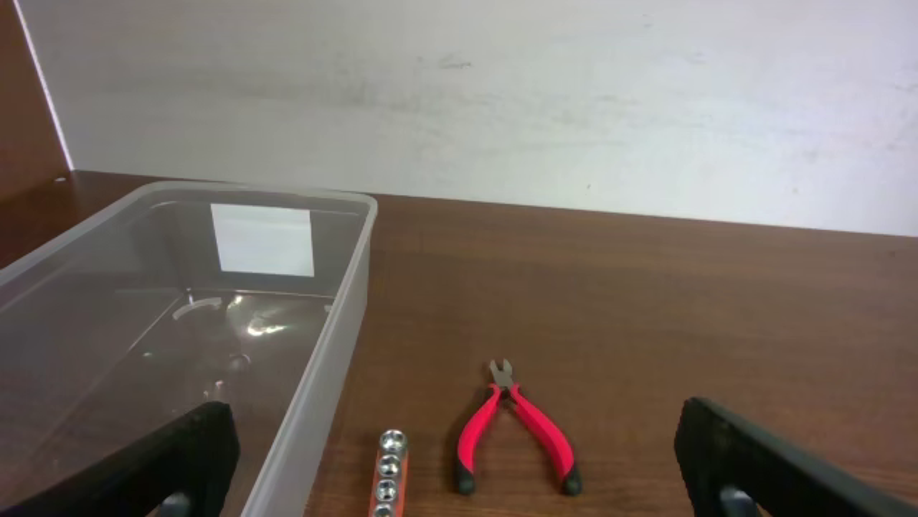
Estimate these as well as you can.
(1) Which vertical way does the arm shift, in its camera's picture, to aim straight at the orange socket strip @ (389, 471)?
Solution: down
(2) How far ahead of your fingertips is the orange socket strip @ (389, 471), counting only the way the gripper faces?
Solution: 0.108 metres
(3) Is the orange socket strip @ (389, 471) sitting left or right of the fingertips?
Solution: left
